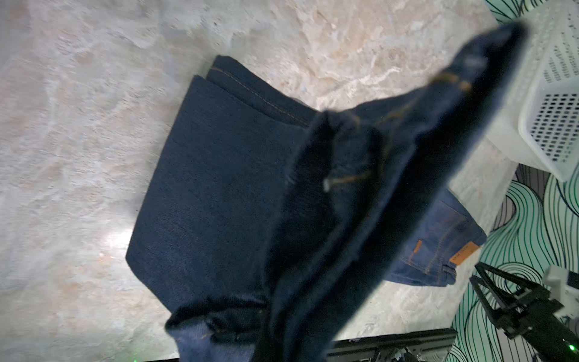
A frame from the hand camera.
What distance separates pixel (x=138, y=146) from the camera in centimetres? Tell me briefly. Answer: Estimated at 22.2 centimeters.
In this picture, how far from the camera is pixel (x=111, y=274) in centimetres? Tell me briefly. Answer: Somewhere near 23.9 centimeters.
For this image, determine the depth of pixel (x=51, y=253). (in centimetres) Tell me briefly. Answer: About 21.3 centimeters from the camera.
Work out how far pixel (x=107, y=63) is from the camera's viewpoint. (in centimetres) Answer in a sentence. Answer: It's 19.8 centimeters away.
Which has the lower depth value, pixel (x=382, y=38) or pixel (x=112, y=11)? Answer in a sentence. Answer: Pixel (x=112, y=11) is closer.
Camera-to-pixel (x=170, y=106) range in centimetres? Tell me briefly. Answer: Maybe 22.6 centimeters.
